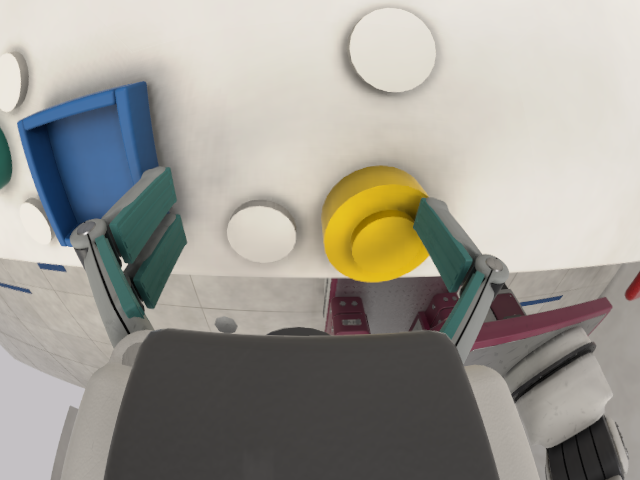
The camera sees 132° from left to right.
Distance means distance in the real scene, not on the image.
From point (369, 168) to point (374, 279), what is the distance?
7.0 cm

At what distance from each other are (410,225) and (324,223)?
0.047m

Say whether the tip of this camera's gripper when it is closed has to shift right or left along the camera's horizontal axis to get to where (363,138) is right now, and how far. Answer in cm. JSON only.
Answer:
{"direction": "right", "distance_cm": 3.4}

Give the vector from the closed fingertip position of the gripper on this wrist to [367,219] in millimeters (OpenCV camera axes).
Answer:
(35, 5, 13)

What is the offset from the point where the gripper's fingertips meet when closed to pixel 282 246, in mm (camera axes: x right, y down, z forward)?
(-14, 20, 45)

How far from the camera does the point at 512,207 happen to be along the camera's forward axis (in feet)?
0.579

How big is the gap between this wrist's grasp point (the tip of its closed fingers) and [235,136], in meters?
0.055

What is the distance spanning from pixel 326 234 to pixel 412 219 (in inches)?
1.90

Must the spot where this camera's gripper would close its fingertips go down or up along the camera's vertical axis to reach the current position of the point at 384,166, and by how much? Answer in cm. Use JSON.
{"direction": "up", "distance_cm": 2.7}

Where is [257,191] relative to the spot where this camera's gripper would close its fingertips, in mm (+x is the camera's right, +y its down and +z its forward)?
(-27, -13, 29)

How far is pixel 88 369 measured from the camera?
2.030 meters

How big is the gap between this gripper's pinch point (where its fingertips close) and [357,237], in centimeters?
3.6

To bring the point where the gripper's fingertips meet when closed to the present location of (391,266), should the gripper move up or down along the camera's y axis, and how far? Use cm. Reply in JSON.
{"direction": "down", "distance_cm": 3.1}

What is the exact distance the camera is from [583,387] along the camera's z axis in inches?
8.09

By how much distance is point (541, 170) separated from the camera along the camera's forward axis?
6.18 inches

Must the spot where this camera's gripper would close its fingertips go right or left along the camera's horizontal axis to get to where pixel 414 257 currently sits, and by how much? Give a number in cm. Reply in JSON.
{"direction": "right", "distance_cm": 6.9}

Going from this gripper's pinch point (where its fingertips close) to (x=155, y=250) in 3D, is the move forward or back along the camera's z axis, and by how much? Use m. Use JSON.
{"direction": "back", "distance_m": 0.026}

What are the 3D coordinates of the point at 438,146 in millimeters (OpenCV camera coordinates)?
(70, -55, 148)

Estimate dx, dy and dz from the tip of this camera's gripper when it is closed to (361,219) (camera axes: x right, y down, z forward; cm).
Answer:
(3.3, 0.4, 1.5)

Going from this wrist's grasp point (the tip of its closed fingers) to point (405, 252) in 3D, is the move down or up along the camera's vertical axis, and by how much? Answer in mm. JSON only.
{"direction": "down", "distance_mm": 22}
